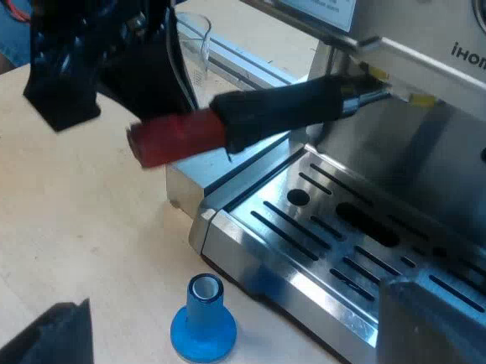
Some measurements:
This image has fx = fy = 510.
i wonder if the blue tamper near (202, 323) is wider than 7 centimeters
Reply YES or NO.
NO

Checking: how far is the slotted drip tray near (343, 226) from my camera right now?
41 centimeters

